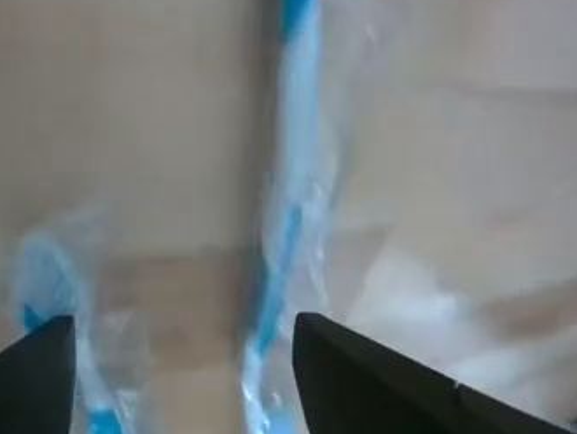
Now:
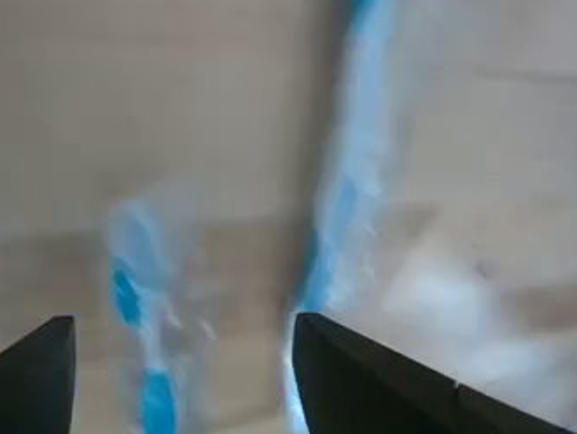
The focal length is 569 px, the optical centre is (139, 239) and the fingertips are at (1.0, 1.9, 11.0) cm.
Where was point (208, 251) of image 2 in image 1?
[141, 283]
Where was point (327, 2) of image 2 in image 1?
[257, 20]
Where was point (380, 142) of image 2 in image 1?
[324, 158]
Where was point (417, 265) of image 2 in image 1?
[375, 285]
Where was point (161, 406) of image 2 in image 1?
out of view
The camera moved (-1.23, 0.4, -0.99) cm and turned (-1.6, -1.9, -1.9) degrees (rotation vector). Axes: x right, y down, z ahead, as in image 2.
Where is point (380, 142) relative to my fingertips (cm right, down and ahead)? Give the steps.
Match in image 1: (324, 158)
Lens distortion: small
Corrected for the turn = (324, 158) rotated by (1.6, 1.9, 1.9) degrees = (349, 147)
Shift in x = 349 - 380 = -31 px
Pixels from centre = 349 - 139 = 210 px
Depth = (focal length × move right - pixels from centre × move ahead) / shift = (569 × (-1.23) - 210 × (-0.99)) / (-31) = (-699.87 - (-207.9)) / (-31) = -491.97 / (-31) = 15.9 cm
Right of the camera = (x - centre x) × depth / focal length = (380 - 139) × 15.9 / 569 = 6.7 cm
Down from the camera = (y - centre y) × depth / focal length = (142 - 239) × 15.9 / 569 = -2.7 cm
Offset = (right, down, depth) - fingertips = (6.7, -2.7, 15.9) - (1.0, 1.9, 11.0) = (5.7, -4.6, 4.9) cm
Between the fingers? no
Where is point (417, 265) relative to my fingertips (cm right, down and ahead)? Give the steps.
Match in image 1: (375, 285)
Lens distortion: small
Corrected for the turn = (375, 285) rotated by (1.6, 1.9, 1.9) degrees = (395, 278)
Shift in x = 395 - 417 = -22 px
Pixels from centre = 395 - 139 = 256 px
Depth = (focal length × move right - pixels from centre × move ahead) / shift = (569 × (-1.23) - 256 × (-0.99)) / (-22) = (-699.87 - (-253.44)) / (-22) = -446.43 / (-22) = 20.3 cm
Right of the camera = (x - centre x) × depth / focal length = (417 - 139) × 20.3 / 569 = 9.9 cm
Down from the camera = (y - centre y) × depth / focal length = (265 - 239) × 20.3 / 569 = 0.9 cm
Offset = (right, down, depth) - fingertips = (9.9, 0.9, 20.3) - (1.0, 1.9, 11.0) = (8.9, -1.0, 9.3) cm
Between the fingers? no
